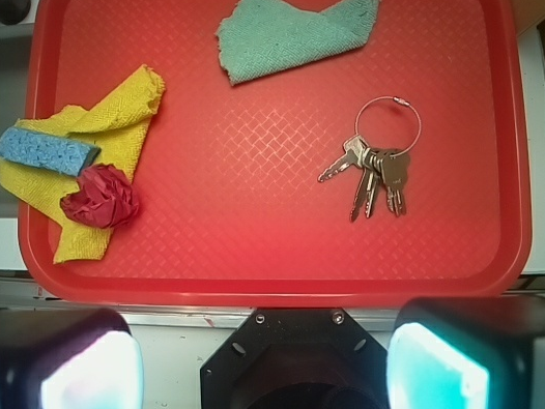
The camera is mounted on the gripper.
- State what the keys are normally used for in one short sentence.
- They are used to open and close locks.
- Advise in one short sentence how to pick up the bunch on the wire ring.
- Grip the wire ring and lift it slowly so that everything hanging on it comes along.
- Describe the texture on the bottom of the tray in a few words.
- A raised criss-cross pattern
- How far does the blue sponge at (46, 148) lie from the point of view of this shot?
- approximately 24.5cm
